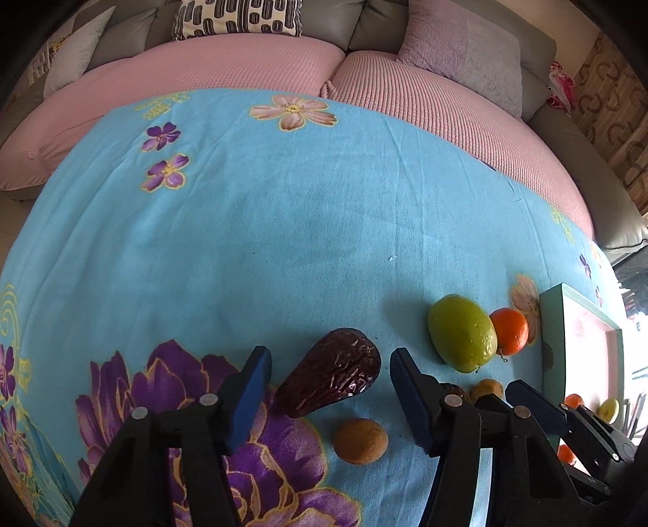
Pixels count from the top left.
Prompt: Can you tell whether the large date is broader than 6 cm? Answer yes or no.
Response: No.

Prompt: What is the depth value of the large date (cm)?
Response: About 10.7 cm.

